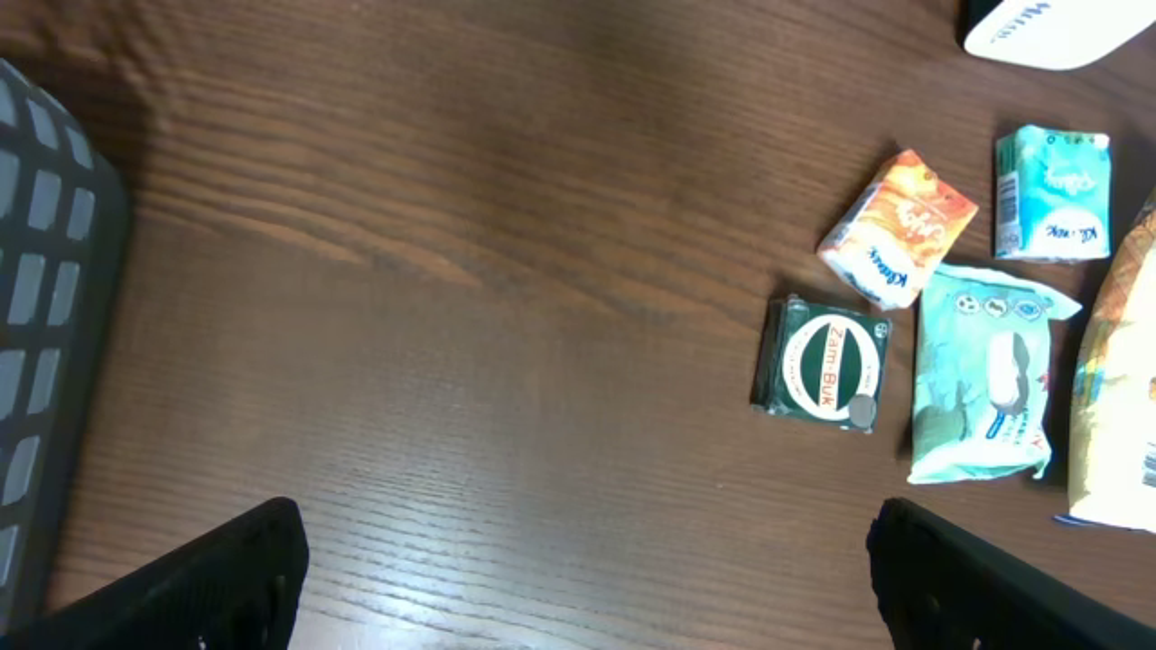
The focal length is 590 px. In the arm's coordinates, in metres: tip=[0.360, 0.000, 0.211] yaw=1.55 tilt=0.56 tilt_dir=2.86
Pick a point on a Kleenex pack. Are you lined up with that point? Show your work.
Kleenex pack: at (1053, 163)
Spot straight below the gripper: (515, 420)
Error right in the image ≈ 0.298 m
Error up in the image ≈ 0.145 m
Image right, in the arm's axes = (cos(yaw), sin(yaw)) = (cos(1.55), sin(1.55)) = (0.021, 1.000)
Image up, in the arm's axes = (-sin(yaw), cos(yaw)) = (-1.000, 0.021)
Move = error right × image right + error up × image up = 0.298 × (0.021, 1.000) + 0.145 × (-1.000, 0.021) = (-0.139, 0.301) m
New position = tip + move = (0.360, 0.000) + (-0.139, 0.301) = (0.221, 0.301) m
Distance to move = √((-0.139)² + 0.301²) = 0.332 m
Lined up (within 0.02 m)? 0.332 ≥ 0.02, so no
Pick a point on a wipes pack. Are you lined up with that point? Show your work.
Wipes pack: at (985, 313)
Spot straight below the gripper: (515, 420)
Error right in the image ≈ 0.250 m
Error up in the image ≈ 0.059 m
Image right, in the arm's axes = (cos(yaw), sin(yaw)) = (cos(1.55), sin(1.55)) = (0.021, 1.000)
Image up, in the arm's axes = (-sin(yaw), cos(yaw)) = (-1.000, 0.021)
Move = error right × image right + error up × image up = 0.250 × (0.021, 1.000) + 0.059 × (-1.000, 0.021) = (-0.054, 0.251) m
New position = tip + move = (0.360, 0.000) + (-0.054, 0.251) = (0.306, 0.251) m
Distance to move = √((-0.054)² + 0.251²) = 0.257 m
Lined up (within 0.02 m)? 0.257 ≥ 0.02, so no
